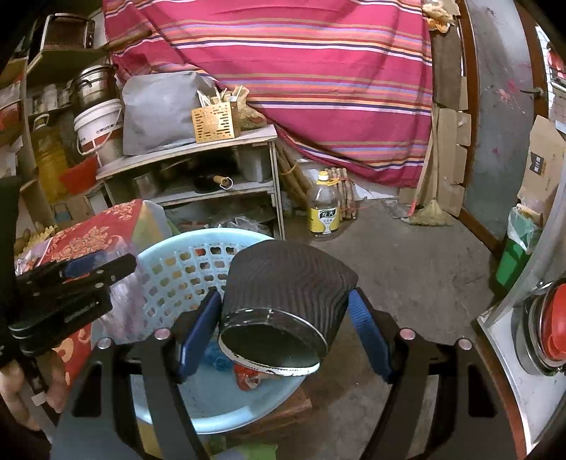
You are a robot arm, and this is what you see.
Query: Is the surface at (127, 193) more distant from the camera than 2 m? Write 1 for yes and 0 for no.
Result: 0
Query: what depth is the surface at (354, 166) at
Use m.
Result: 1.138
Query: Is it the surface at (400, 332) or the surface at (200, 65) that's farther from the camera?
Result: surface at (200, 65)
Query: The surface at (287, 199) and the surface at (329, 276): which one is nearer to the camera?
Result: surface at (329, 276)
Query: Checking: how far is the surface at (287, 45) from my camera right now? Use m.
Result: 0.745
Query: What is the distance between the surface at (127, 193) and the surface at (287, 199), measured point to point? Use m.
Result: 0.818
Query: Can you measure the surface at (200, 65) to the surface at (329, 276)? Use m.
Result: 1.122
